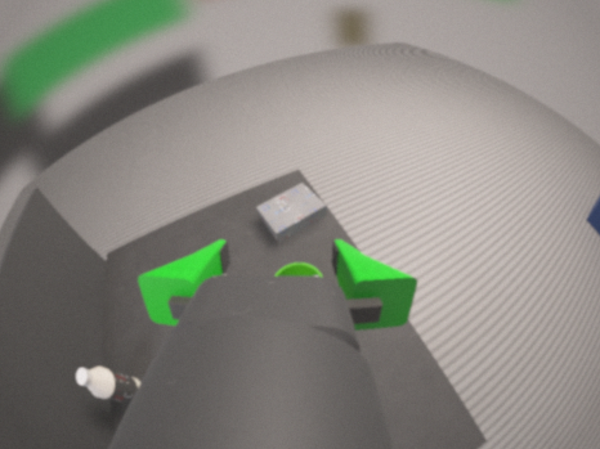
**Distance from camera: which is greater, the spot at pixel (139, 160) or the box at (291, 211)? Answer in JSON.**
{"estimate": "spot at pixel (139, 160)"}

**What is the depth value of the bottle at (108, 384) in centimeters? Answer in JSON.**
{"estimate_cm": 28.5}

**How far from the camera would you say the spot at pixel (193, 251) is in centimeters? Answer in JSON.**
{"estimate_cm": 57.0}

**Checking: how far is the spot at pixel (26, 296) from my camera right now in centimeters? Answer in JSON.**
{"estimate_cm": 27.5}

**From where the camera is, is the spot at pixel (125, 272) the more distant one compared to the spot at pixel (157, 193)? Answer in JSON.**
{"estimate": false}

